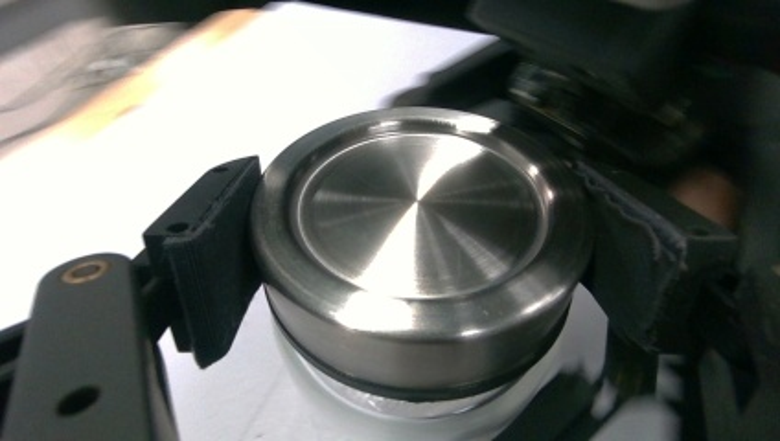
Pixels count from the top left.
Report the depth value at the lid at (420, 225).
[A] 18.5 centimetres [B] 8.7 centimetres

B

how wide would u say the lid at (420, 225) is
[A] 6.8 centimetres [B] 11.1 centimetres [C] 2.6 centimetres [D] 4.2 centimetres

A

